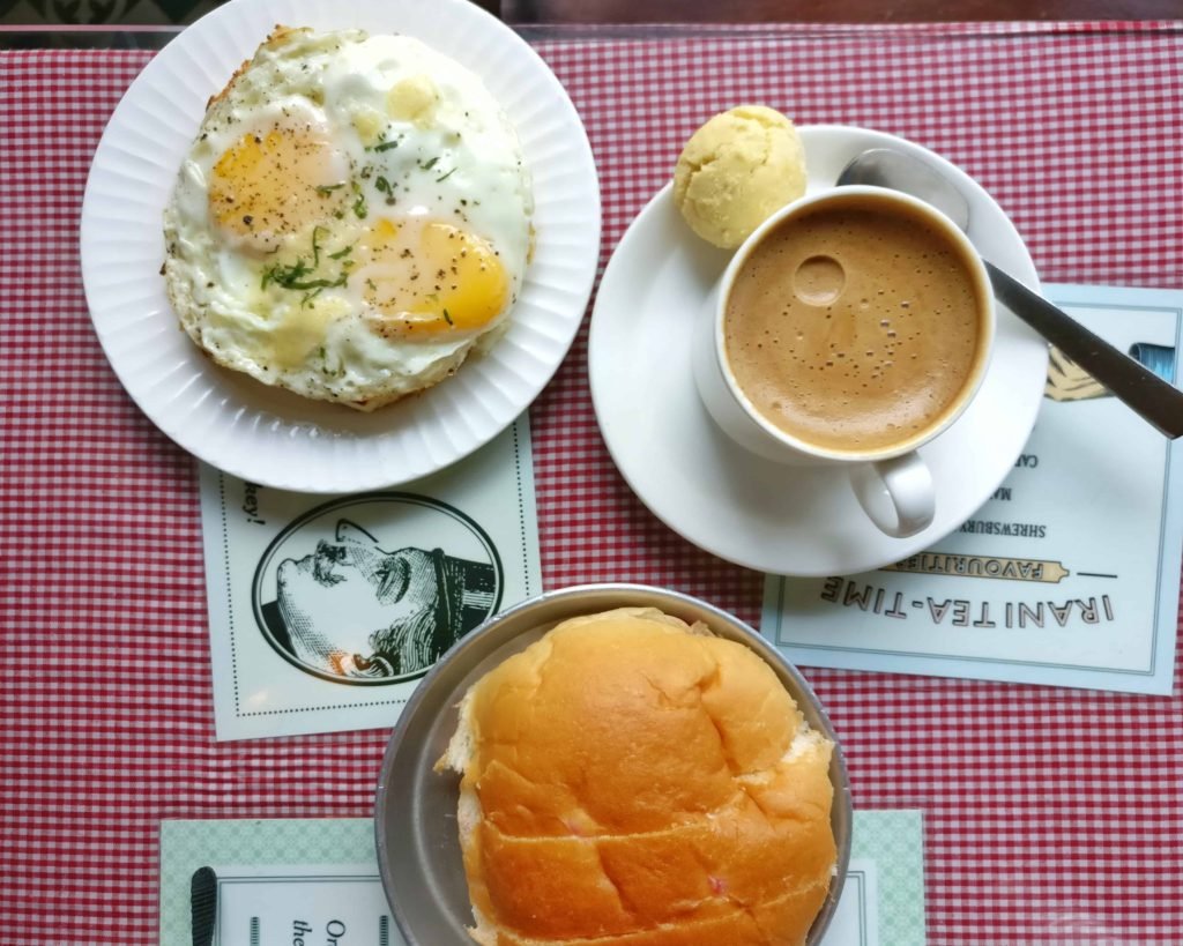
how wide would u say the white saucer is
(Unit: cm) Format: JSON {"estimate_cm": 13.9}
Does a 20 cm opening suffice to grasp the white coffee cup at column 865, row 469 across its width? Format: JSON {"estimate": true}
Depth reading at the white saucer, in cm? Format: JSON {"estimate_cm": 47.0}
To pick up the coffee cup at column 848, row 342, how wide is it across, in cm? Format: JSON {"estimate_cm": 8.6}
